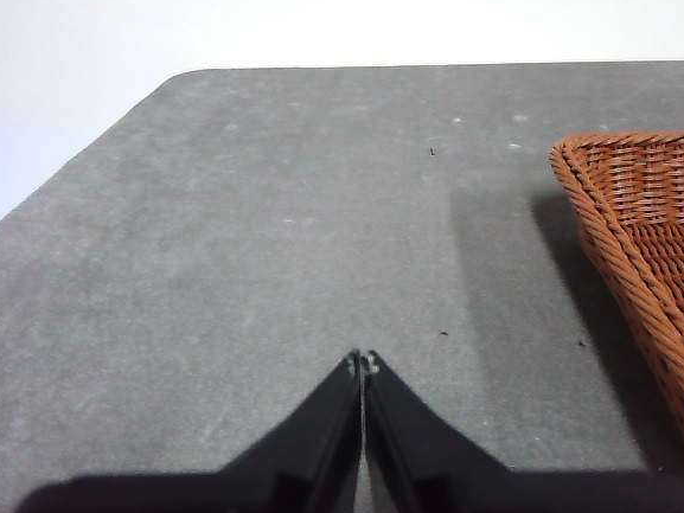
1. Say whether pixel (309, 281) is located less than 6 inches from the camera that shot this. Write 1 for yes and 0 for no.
0
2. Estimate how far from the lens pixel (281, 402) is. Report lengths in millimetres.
~266 millimetres
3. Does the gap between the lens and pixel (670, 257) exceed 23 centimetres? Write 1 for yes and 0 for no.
1
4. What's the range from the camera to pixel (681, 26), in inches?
~26.4 inches
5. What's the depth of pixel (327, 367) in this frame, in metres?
~0.282 metres
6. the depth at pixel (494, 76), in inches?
~26.1 inches
